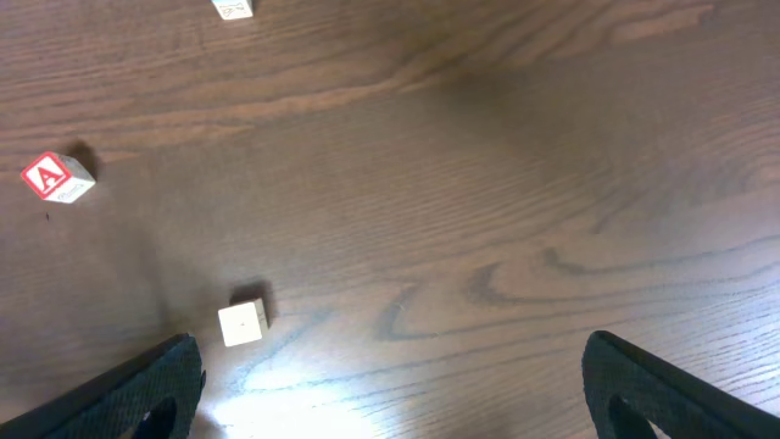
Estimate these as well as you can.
<question>Sideways adjustment for the block at column 55, row 176?
[A] left: 27.3 cm [B] right: 27.3 cm</question>
<answer>A</answer>
<question>how far forward must the claw go to be level with the block at column 55, row 176
[A] 23.3 cm [B] 48.9 cm [C] 11.1 cm [D] 5.3 cm</question>
<answer>A</answer>
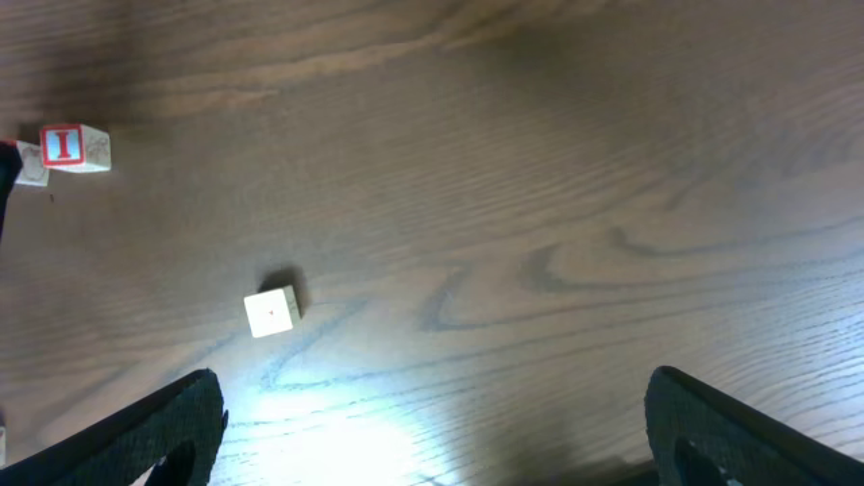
<question>Sideways adjustment for the pale block at column 34, row 173?
[A] left: 30.4 cm [B] right: 30.4 cm</question>
<answer>A</answer>
<question>how far forward must the claw go to be level with the pale block at column 34, row 173
[A] 25.1 cm [B] 38.5 cm [C] 16.3 cm</question>
<answer>A</answer>
